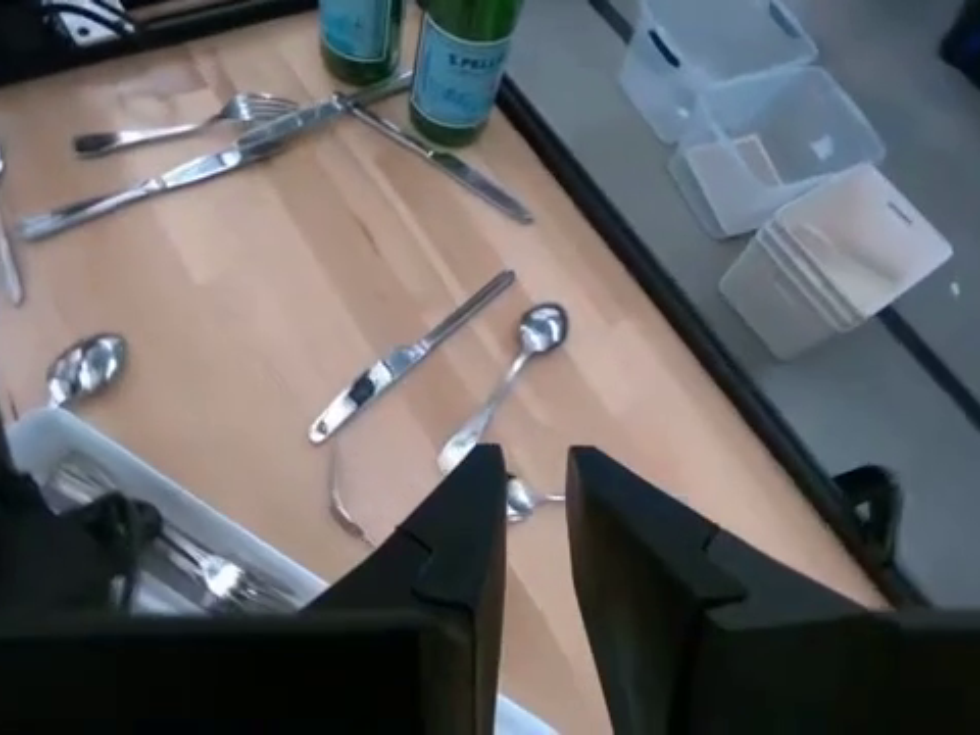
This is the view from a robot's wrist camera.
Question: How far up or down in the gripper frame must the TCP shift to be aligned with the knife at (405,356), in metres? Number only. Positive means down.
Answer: 0.121

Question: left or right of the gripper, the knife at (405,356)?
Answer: left

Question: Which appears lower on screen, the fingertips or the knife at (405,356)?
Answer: the fingertips

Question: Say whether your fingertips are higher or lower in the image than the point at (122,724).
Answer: higher

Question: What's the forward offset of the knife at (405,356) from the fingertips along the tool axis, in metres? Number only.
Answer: 0.394

